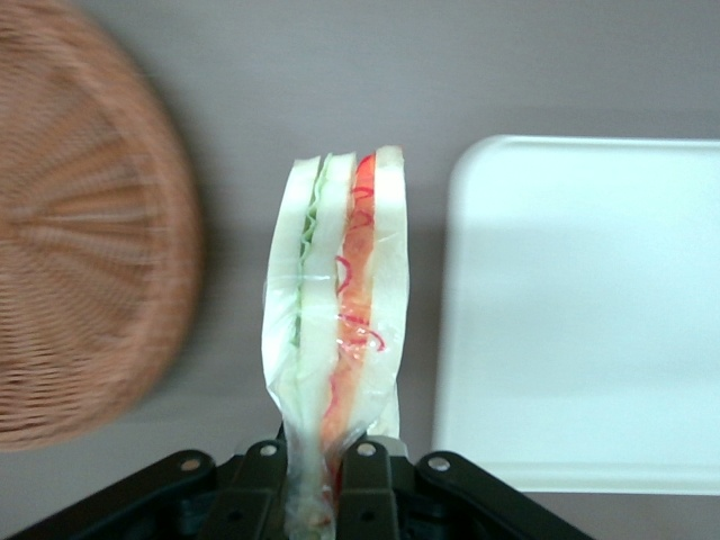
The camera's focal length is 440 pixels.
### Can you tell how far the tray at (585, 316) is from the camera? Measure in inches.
12.3 in

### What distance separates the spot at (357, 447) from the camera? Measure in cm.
11.8 cm

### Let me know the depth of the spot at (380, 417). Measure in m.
0.125 m

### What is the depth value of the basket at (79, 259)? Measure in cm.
29.2 cm

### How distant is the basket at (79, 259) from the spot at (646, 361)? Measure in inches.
16.1 in

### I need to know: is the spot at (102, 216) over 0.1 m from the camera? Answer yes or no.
yes

